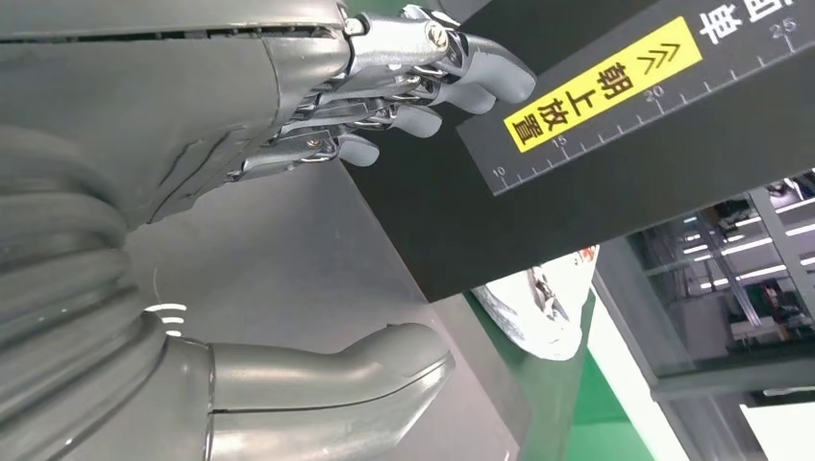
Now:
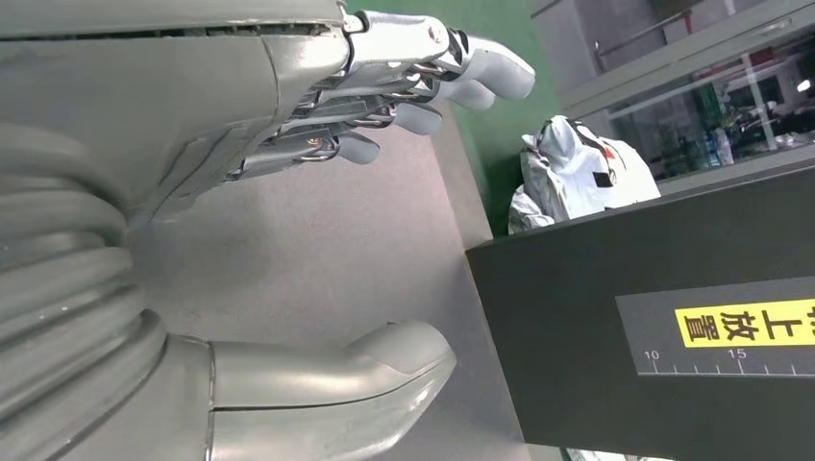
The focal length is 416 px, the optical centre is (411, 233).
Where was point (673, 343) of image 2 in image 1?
[511, 153]
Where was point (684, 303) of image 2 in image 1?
[508, 110]
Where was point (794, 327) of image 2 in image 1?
[591, 98]
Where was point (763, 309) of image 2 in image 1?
[566, 90]
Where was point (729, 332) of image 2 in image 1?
[548, 123]
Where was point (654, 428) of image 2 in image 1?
[519, 241]
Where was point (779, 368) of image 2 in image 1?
[591, 141]
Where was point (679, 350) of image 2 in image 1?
[517, 157]
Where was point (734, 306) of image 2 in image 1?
[545, 97]
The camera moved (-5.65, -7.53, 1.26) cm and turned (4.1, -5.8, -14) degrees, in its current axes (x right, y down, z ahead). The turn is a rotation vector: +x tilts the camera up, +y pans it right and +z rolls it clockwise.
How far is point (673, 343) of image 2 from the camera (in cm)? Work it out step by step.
Same point in image 1: (511, 153)
Lens distortion: small
Corrected for the turn = (511, 153) rotated by (-4.1, 5.8, 14) degrees = (569, 213)
Parallax in y = 213 - 343 = -130 px
Pixels from centre = 213 - 233 = -20 px
Depth = (focal length * move down - pixels from centre * move ahead) / parallax = (416 * (-7.53) - (-20) * 1.26) / (-130) = (-3132.48 - (-25.2)) / (-130) = -3107.28 / (-130) = 23.9 cm
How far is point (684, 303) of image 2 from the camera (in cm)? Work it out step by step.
Same point in image 1: (508, 110)
Lens distortion: small
Corrected for the turn = (508, 110) rotated by (-4.1, 5.8, 14) degrees = (575, 171)
Parallax in y = 171 - 303 = -132 px
Pixels from centre = 171 - 233 = -62 px
Depth = (focal length * move down - pixels from centre * move ahead) / parallax = (416 * (-7.53) - (-62) * 1.26) / (-132) = (-3132.48 - (-78.12)) / (-132) = -3054.36 / (-132) = 23.1 cm
